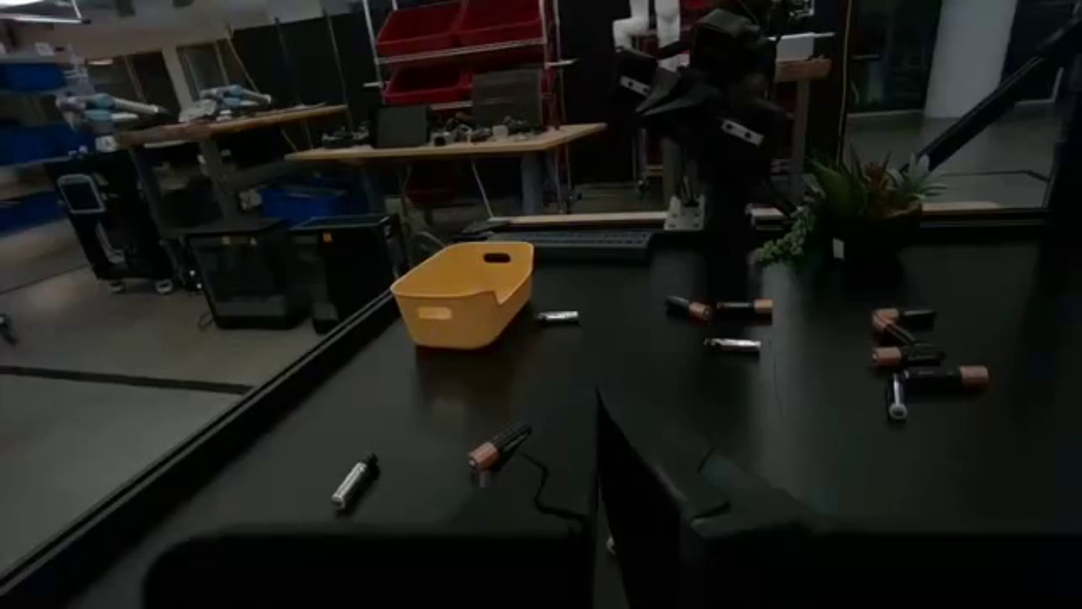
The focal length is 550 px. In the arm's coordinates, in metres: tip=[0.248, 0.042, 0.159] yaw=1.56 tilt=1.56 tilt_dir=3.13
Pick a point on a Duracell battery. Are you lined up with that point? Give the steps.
Duracell battery: at (967, 378)
Spot straight below the gripper: below the image
Offset right in the image ≈ 0.268 m
Offset up in the image ≈ 0.236 m
Image right, in the arm's axes = (cos(yaw), sin(yaw)) = (cos(1.56), sin(1.56)) = (0.011, 1.000)
Image up, in the arm's axes = (-sin(yaw), cos(yaw)) = (-1.000, 0.011)
Move = offset right × image right + offset up × image up = 0.268 × (0.011, 1.000) + 0.236 × (-1.000, 0.011) = (-0.233, 0.271) m
Goal = tip + move = (0.248, 0.042) + (-0.233, 0.271) = (0.015, 0.313) m
Length of the move = √((-0.233)² + 0.271²) = 0.357 m
Lined up (within 0.02 m)? 0.357 ≥ 0.02, so no
